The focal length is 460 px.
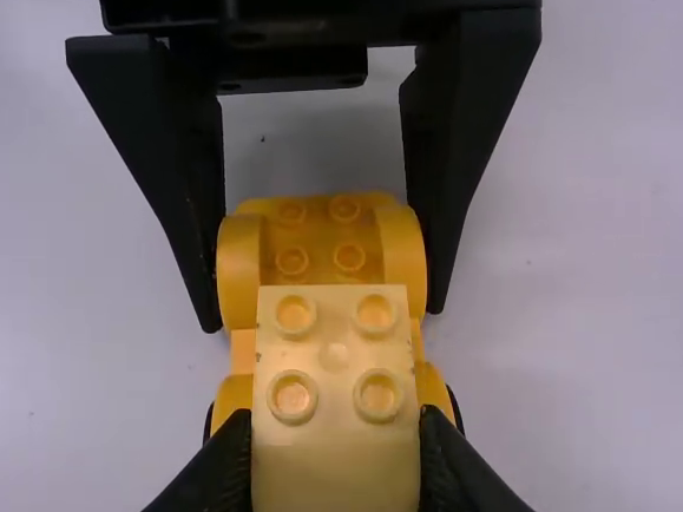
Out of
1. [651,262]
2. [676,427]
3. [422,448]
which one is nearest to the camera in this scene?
[422,448]

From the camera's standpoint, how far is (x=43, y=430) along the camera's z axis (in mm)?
135

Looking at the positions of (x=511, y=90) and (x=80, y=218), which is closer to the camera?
(x=511, y=90)

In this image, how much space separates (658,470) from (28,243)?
213 millimetres

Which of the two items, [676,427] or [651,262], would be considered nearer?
[676,427]

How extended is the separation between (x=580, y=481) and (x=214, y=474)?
0.106m

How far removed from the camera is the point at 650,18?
0.681 feet

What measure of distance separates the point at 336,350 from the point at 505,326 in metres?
0.072

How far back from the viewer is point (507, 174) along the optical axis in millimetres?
171

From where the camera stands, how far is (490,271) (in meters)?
0.154

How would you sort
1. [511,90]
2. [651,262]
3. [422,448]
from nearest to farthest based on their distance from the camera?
[422,448], [511,90], [651,262]

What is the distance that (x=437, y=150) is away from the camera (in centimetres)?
11.7

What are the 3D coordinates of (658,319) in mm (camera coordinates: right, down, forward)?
(99, 20, 145)

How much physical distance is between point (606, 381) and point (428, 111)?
0.094 m

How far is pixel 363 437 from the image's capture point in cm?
8.8

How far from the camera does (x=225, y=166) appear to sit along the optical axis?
0.177 m

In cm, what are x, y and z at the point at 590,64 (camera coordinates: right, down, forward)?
(10.4, -8.0, 19.6)

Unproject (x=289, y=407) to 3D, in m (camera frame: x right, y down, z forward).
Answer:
(-0.010, 0.030, 0.089)

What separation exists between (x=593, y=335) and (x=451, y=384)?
0.048 m

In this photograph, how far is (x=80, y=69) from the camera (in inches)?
3.84

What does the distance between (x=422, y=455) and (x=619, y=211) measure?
0.413 ft

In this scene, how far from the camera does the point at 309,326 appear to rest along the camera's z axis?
9.5cm

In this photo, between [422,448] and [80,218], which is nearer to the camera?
[422,448]
